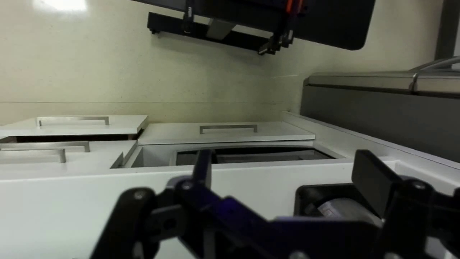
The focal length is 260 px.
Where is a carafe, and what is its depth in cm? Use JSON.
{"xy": [346, 210], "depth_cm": 56.6}
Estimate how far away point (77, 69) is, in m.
1.286
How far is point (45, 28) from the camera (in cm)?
122.7
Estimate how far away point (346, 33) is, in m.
0.601
